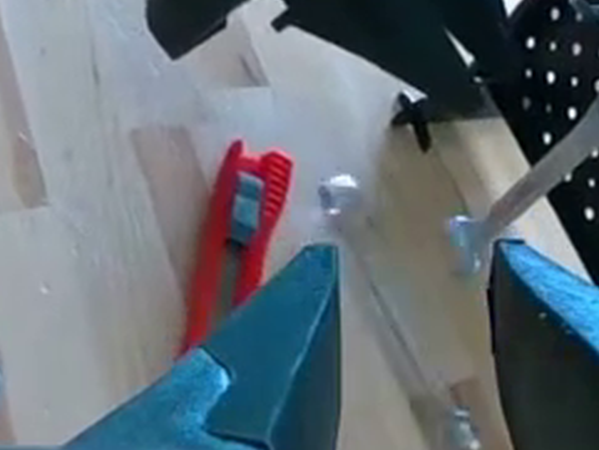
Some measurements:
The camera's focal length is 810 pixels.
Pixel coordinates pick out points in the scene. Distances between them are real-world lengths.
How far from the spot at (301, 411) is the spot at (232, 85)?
about 36.7 centimetres

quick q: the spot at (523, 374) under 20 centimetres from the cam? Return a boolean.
true

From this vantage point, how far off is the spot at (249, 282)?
about 36.6 centimetres

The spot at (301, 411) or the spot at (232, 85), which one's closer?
the spot at (301, 411)

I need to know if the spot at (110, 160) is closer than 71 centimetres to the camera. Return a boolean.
true

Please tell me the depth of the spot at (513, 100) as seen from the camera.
about 44.3 centimetres

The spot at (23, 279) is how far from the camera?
about 33.3 centimetres

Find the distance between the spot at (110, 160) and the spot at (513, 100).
about 22.1 centimetres

